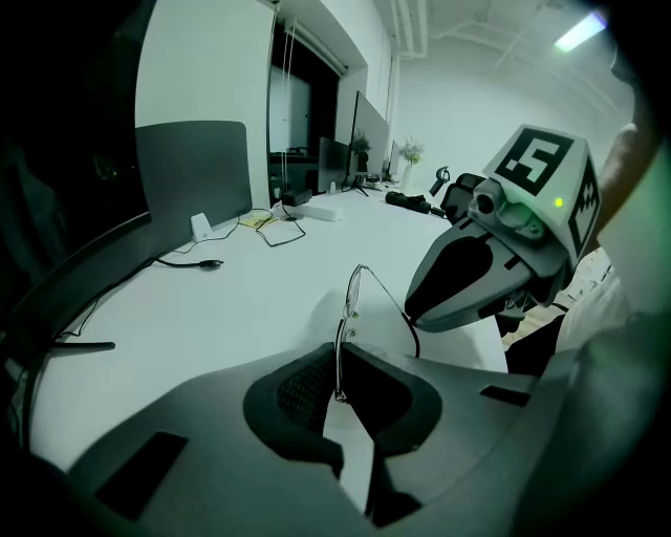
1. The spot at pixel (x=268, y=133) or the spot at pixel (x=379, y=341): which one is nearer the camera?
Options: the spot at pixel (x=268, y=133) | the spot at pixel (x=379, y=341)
the spot at pixel (x=379, y=341)
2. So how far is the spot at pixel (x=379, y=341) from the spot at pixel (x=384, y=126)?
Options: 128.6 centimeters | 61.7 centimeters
128.6 centimeters
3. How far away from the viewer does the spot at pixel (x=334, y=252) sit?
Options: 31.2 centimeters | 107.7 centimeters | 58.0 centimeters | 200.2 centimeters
31.2 centimeters
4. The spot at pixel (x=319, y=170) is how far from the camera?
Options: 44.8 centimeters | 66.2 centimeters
66.2 centimeters
